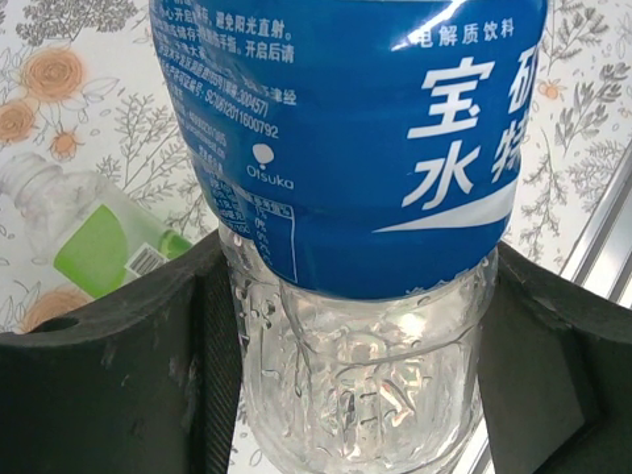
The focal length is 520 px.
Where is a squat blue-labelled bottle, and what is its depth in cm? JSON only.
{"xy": [346, 111], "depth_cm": 6.4}
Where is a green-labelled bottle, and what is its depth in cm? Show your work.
Location: (109, 235)
Opposite edges: (51, 264), (114, 184)
Apparent size = sqrt((114 - 51)^2 + (264 - 184)^2) = 102 px
Physical size: about 5.4 cm
Depth = focal length * physical size / apparent size = 520 * 5.4 / 102 = 27.5 cm
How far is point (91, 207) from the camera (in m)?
0.286
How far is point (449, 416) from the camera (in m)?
0.120
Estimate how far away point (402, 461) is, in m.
0.119
